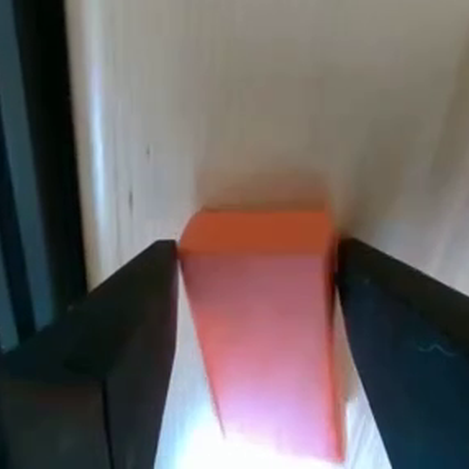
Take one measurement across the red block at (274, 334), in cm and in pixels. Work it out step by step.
Actual size: about 2.9 cm
Edges: (197, 338), (333, 332)
Apparent size = sqrt((333 - 197)^2 + (338 - 332)^2) = 136 px
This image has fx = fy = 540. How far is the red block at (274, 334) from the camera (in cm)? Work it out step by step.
Distance = focal length * actual size / apparent size = 540 * 2.9 / 136 = 11.5 cm
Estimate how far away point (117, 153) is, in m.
0.12
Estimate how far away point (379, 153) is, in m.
0.10
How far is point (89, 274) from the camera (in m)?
0.14
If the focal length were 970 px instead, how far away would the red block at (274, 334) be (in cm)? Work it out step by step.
Distance = focal length * actual size / apparent size = 970 * 2.9 / 136 = 20.7 cm
